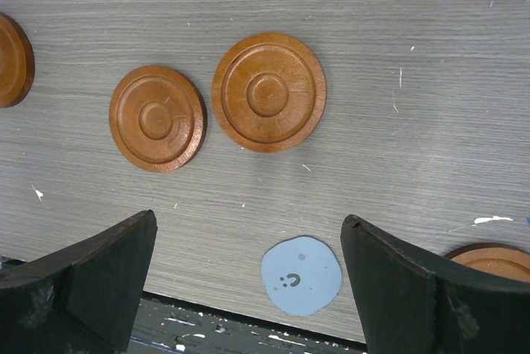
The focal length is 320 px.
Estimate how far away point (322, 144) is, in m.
0.303
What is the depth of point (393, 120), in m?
0.284
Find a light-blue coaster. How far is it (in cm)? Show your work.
Location: (301, 269)
Edges: (284, 241), (318, 309)
Span in pixels = √((318 − 284)² + (309 − 241)²) = 76 px
True span ≈ 8.1 cm
Distance from the camera = focal length × true span / span in pixels = 320 × 8.1 / 76 = 34.1 cm
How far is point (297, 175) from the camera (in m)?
0.315
